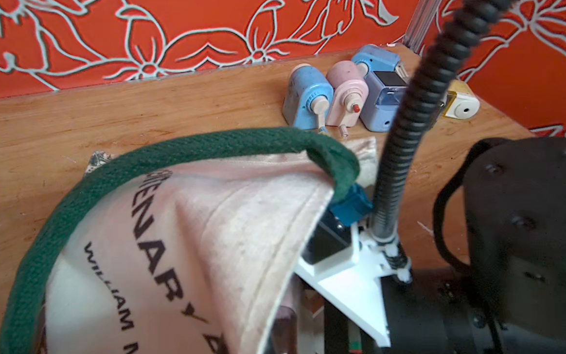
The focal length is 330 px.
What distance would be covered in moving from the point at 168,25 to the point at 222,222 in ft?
1.76

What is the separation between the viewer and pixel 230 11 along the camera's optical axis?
1.896 ft

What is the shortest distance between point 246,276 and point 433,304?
0.13 meters

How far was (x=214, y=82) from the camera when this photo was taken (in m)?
0.58

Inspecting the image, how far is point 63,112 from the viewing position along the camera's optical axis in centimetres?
45.1

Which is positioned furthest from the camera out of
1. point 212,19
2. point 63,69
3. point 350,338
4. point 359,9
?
point 359,9

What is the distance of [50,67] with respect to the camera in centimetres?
46.8

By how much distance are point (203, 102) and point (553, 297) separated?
0.49 metres

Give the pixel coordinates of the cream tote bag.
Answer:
[172, 271]

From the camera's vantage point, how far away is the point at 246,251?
0.09 metres

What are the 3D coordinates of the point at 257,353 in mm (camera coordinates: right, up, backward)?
(-6, -36, -75)

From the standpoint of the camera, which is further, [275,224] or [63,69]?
[63,69]

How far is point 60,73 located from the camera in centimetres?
48.2

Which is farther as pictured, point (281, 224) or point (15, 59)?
point (15, 59)

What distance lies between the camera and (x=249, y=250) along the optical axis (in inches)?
3.67

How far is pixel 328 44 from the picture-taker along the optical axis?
2.527ft

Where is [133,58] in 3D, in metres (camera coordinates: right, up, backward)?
(-0.266, 0.196, -0.535)

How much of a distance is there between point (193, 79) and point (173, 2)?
0.12 m
